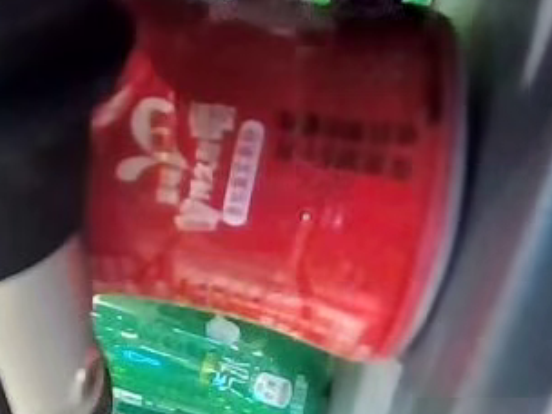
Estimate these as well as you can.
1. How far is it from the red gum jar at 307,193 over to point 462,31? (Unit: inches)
About 2.4 inches
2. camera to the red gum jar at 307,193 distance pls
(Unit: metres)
About 0.089 metres
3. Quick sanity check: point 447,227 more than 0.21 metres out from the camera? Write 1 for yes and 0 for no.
0
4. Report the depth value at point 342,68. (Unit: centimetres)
About 9.0 centimetres
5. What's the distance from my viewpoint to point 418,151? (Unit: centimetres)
About 8.8 centimetres
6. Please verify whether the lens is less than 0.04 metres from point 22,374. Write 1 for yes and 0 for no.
0
